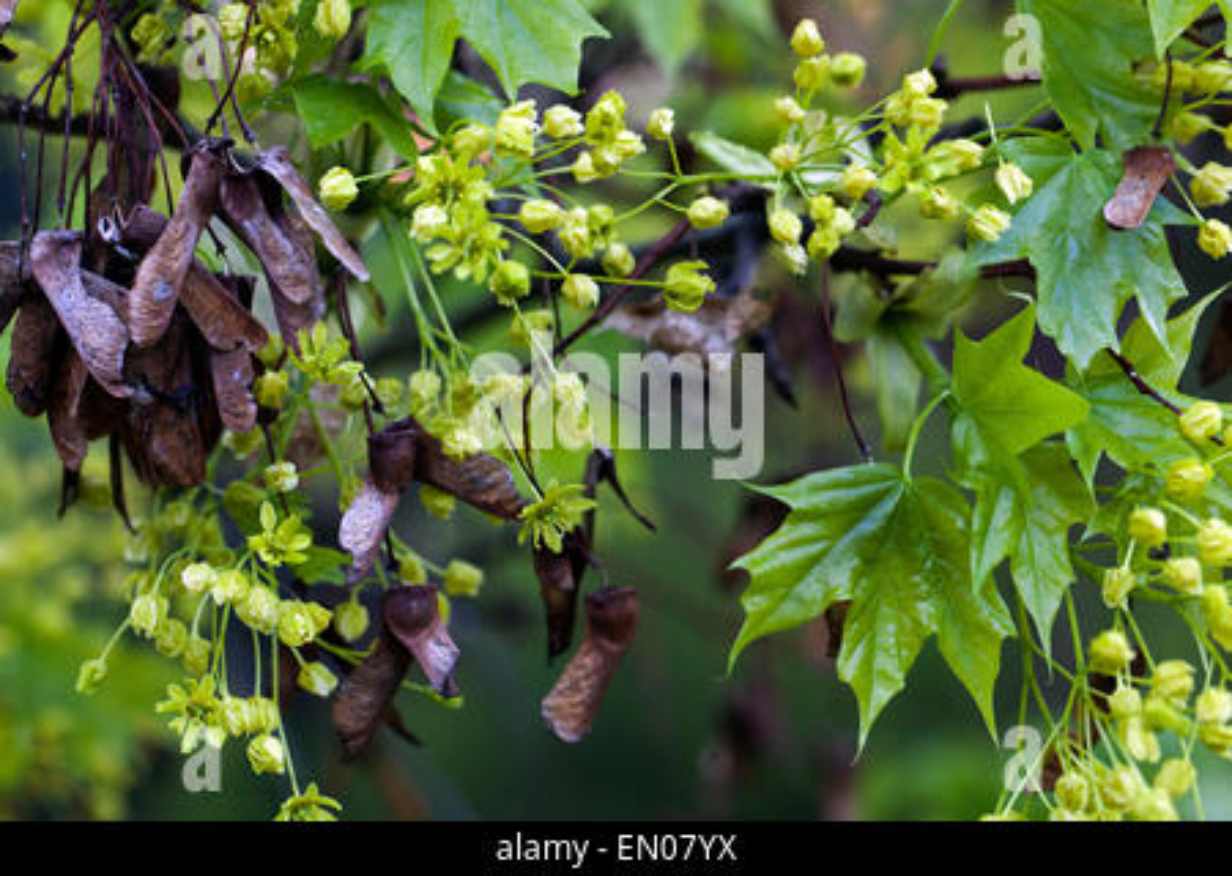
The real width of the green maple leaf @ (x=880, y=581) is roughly 5.9 cm.
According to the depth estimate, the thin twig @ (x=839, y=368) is 40.3 cm from the camera.
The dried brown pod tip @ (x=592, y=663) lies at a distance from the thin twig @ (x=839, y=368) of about 8.1 cm.
